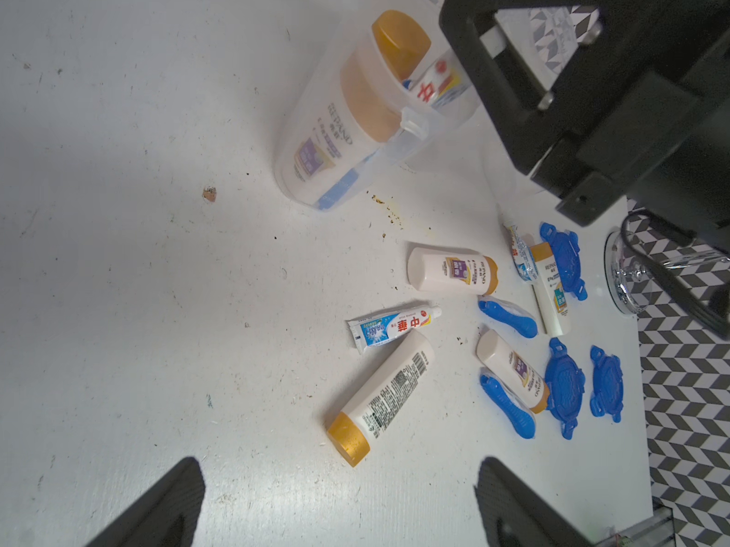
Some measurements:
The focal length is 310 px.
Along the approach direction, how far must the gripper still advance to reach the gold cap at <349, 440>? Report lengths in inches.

~4.0in

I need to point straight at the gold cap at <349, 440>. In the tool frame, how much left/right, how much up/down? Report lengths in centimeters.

2.0cm to the right, 11.7cm down

